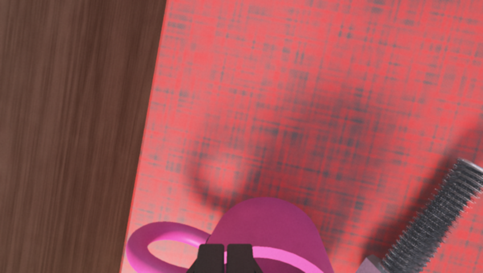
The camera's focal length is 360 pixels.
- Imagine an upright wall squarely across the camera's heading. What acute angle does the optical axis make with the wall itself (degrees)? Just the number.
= 8
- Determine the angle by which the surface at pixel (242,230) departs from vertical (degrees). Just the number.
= 2
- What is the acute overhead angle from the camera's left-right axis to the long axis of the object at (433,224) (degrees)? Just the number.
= 58
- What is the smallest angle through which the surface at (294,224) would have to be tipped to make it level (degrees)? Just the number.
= 88
